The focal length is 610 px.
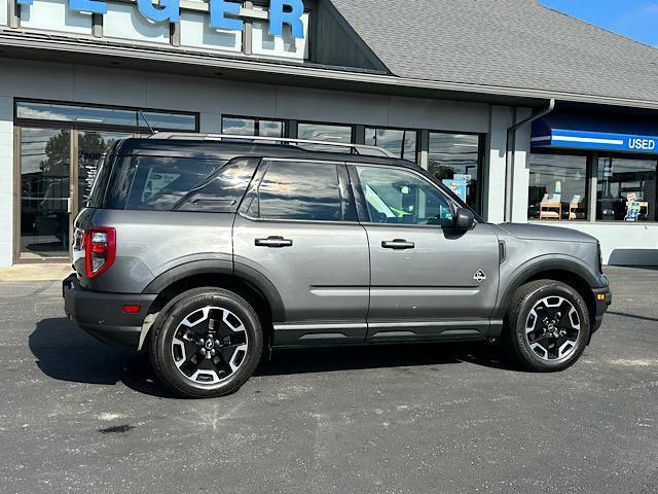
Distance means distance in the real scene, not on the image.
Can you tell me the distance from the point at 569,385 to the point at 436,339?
3.79 feet

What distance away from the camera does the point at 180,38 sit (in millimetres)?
13969

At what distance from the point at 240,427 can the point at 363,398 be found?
3.44ft

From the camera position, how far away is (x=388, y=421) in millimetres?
4164

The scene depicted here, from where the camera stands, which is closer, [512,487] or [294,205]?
[512,487]

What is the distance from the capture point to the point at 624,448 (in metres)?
3.79

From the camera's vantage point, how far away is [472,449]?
3727 mm

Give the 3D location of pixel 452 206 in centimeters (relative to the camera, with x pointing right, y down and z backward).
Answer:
(104, -34, -514)

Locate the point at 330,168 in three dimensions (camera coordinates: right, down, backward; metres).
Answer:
(0.01, -0.64, -4.99)

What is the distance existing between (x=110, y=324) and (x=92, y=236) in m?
0.64

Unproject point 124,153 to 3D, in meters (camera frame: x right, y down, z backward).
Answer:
(-1.52, -0.69, -4.54)

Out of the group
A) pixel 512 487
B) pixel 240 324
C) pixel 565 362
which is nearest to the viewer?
pixel 512 487

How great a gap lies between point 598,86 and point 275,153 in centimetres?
1193

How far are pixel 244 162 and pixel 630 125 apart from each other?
1295 centimetres

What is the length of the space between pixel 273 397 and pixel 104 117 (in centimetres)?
917

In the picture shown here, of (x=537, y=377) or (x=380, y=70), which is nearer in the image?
(x=537, y=377)

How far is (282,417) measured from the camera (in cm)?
421

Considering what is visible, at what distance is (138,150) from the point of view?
4559 mm

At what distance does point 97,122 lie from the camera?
39.3 ft

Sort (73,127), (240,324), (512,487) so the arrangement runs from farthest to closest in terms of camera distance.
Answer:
(73,127) → (240,324) → (512,487)

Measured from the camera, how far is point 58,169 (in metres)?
11.9

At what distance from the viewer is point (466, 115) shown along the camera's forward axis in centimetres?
1405
